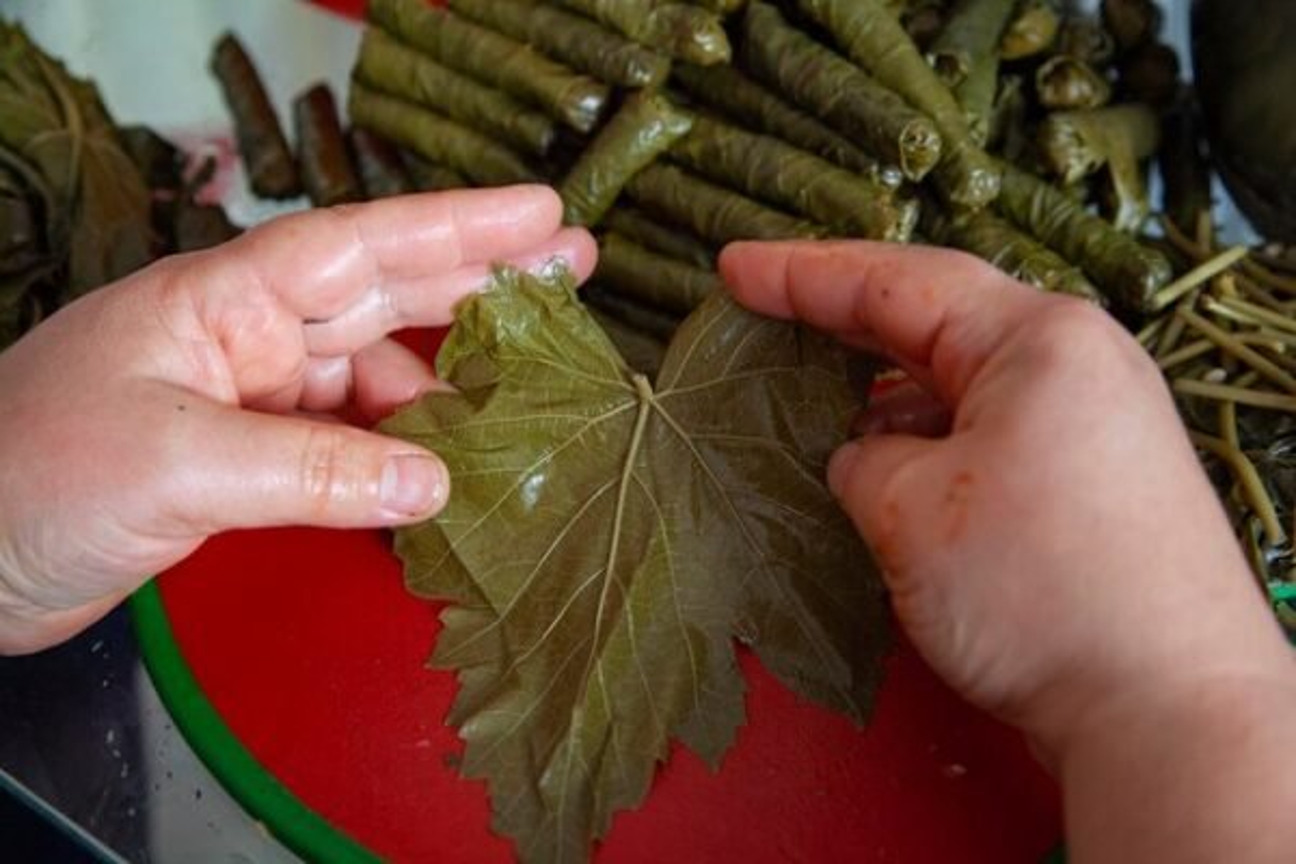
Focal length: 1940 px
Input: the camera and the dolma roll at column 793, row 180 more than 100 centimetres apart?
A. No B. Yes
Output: A. No
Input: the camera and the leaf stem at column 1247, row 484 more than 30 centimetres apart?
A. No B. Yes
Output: B. Yes
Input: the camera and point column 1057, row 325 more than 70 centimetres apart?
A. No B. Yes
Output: A. No
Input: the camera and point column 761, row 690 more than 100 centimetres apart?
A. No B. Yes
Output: A. No
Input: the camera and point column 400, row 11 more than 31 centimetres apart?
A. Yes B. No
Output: A. Yes
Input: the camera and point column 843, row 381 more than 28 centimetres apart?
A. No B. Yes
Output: B. Yes
